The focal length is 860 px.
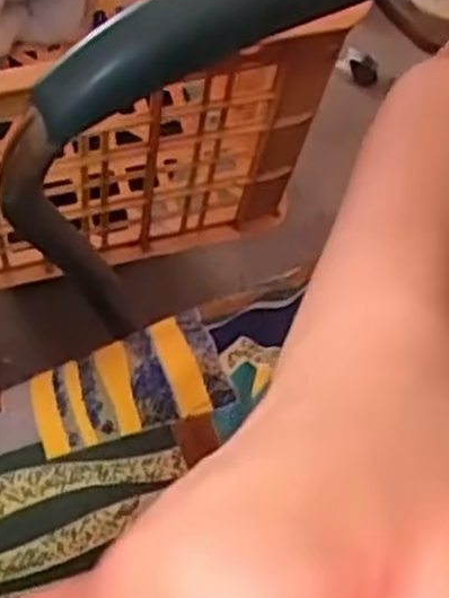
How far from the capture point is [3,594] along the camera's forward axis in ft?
1.197

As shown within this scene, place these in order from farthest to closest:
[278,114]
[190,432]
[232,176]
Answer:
[232,176] → [278,114] → [190,432]

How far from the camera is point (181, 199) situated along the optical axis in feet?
2.461

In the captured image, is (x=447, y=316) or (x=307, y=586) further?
(x=447, y=316)

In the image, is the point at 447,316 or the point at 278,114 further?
the point at 278,114

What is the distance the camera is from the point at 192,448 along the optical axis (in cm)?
38.7

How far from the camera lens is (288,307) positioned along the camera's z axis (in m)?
0.448

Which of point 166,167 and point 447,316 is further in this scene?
point 166,167

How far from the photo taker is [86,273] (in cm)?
53.1

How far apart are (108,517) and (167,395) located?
0.202 feet

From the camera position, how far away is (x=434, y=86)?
0.319 meters

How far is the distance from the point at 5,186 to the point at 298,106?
30.7 centimetres

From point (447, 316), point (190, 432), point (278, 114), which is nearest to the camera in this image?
point (447, 316)

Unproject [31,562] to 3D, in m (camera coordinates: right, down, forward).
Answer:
(-0.084, 0.115, 0.369)

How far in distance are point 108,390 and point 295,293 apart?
116 millimetres

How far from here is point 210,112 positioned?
62.8cm

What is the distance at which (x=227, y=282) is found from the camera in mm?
1056

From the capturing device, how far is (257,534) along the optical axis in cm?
13.5

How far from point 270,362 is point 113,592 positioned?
27.6 cm

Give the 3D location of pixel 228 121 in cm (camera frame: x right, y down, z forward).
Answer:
(0.2, -13.2, 64.7)

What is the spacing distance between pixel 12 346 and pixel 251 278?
30.0cm

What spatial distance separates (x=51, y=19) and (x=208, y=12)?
51.9 cm

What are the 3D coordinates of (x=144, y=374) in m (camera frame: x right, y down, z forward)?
(-0.038, 0.036, 0.411)
